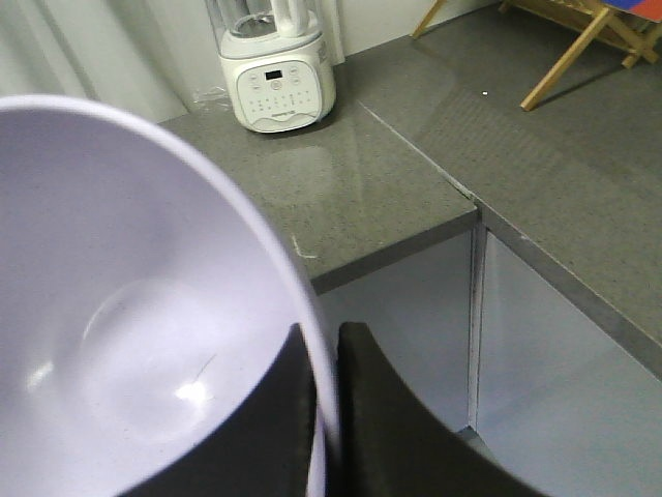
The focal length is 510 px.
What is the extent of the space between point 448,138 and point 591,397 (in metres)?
0.454

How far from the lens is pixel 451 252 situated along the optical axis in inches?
31.25

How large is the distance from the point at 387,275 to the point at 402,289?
58 millimetres

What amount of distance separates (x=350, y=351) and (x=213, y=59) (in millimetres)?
1110

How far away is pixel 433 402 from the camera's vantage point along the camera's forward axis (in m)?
1.095

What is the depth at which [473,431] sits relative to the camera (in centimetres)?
126.2

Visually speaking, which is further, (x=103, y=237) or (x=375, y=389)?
(x=103, y=237)

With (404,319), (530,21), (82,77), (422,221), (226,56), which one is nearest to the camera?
(422,221)

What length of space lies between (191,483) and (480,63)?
3.733ft

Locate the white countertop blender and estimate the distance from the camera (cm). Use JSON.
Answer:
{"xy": [274, 78], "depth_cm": 91.2}

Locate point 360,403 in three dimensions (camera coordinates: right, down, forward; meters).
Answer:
(0.005, 0.028, 0.083)

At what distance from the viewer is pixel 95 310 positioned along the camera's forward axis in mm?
170

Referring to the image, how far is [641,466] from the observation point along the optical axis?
25.69 inches

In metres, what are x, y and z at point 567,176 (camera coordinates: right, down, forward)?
(0.351, -0.079, 0.755)

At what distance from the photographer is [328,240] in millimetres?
746

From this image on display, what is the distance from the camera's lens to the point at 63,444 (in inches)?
6.26

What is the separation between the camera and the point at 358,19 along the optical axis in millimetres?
1196

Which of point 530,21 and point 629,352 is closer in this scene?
point 629,352
